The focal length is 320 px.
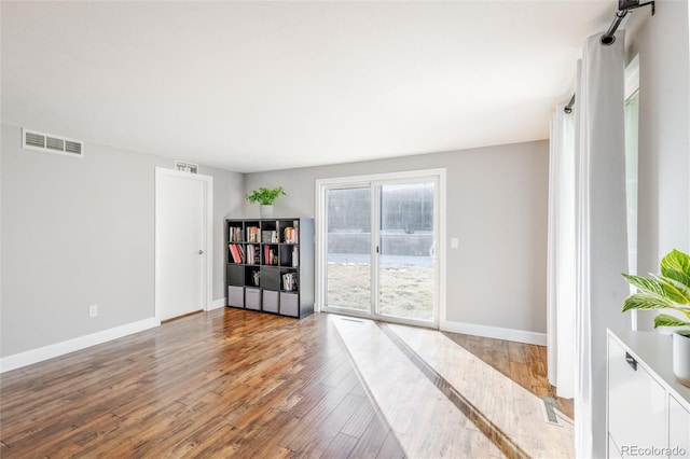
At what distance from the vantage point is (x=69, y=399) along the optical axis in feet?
8.04

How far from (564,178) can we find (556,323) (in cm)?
112

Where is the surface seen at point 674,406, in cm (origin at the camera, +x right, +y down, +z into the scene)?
(71, 38, 69)

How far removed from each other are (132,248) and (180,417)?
251cm

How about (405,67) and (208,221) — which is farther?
(208,221)

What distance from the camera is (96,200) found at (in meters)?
3.57

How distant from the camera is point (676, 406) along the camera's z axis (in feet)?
2.25

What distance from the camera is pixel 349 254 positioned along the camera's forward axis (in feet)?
15.4

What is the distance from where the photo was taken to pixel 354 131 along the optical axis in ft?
10.3

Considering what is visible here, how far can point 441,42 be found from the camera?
164 cm

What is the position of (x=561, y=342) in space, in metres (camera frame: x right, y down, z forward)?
(1.61, 0.84, 2.38)

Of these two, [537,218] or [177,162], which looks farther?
[177,162]

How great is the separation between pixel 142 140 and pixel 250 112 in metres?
1.62

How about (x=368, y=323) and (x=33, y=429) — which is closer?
(x=33, y=429)

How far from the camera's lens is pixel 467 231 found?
386cm

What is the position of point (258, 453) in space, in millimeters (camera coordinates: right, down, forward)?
(-499, 1285, 1842)

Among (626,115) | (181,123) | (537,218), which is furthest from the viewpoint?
(537,218)

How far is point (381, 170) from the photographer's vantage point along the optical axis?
4.36m

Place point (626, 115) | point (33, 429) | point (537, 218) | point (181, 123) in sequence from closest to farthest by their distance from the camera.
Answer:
point (626, 115) → point (33, 429) → point (181, 123) → point (537, 218)

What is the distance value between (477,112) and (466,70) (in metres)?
0.78

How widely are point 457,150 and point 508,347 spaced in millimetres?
2305

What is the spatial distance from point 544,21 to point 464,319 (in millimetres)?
3196

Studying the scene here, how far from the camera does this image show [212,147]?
3730 millimetres
